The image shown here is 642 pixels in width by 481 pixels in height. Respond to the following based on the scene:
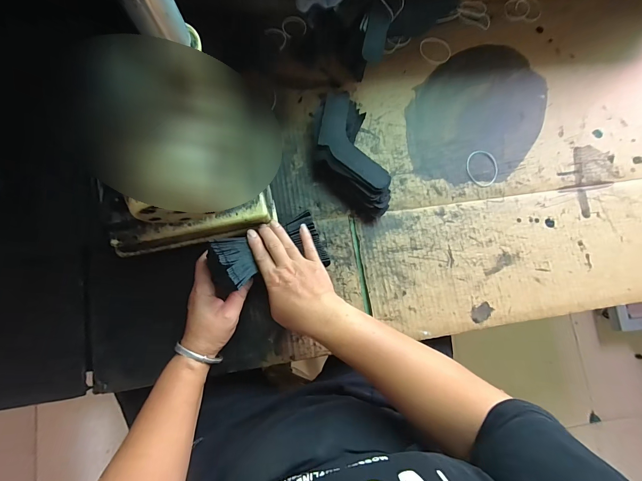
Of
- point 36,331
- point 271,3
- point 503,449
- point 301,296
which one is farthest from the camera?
point 36,331

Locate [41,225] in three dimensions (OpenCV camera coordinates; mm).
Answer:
(-479, -25, 534)

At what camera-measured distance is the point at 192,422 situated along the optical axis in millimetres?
348

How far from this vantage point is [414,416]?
315 millimetres

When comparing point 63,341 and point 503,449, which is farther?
point 63,341

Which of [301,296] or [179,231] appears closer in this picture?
[301,296]

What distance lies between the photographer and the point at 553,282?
1.584 ft

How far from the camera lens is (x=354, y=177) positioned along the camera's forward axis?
1.458ft

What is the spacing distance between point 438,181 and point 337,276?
22.6 cm

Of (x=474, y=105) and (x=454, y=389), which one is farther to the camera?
(x=474, y=105)

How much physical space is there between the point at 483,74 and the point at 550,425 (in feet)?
1.739

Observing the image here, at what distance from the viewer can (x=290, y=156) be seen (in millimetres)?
487

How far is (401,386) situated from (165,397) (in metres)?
0.252

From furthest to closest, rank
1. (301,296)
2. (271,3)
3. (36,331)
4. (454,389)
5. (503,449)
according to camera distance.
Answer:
(36,331) → (271,3) → (301,296) → (454,389) → (503,449)

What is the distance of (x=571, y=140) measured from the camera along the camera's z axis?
53.3 centimetres

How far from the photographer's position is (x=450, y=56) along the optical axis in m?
0.536

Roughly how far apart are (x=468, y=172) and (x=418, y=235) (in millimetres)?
141

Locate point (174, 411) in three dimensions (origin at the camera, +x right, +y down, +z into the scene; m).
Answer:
(-0.155, 0.182, 0.331)

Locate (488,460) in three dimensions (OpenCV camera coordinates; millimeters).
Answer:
(139, 182, 257)

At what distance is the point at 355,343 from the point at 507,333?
3.857ft

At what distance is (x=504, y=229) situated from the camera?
49.4 cm

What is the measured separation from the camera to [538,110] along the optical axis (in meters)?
0.534

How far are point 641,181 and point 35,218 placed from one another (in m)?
1.026
